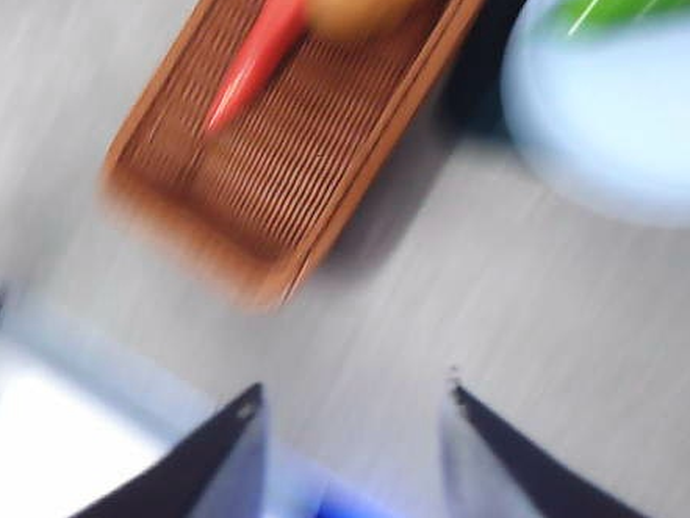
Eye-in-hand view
Tell me the distance from the viewpoint to the point at (x=510, y=119).
1. 33 inches 2. 64 inches 3. 17 inches 4. 124 inches
3.

I'd like to know the distance between the point at (x=420, y=248) and the point at (x=258, y=476).
1. 21 inches 2. 13 inches
2.

Work out how far the point at (x=587, y=27) is from the camera's viewpoint.
1. 27 inches 2. 16 inches
2.

Which is at a greater distance from the camera, the point at (x=456, y=479) or the point at (x=340, y=385)?
1. the point at (x=340, y=385) 2. the point at (x=456, y=479)
1.

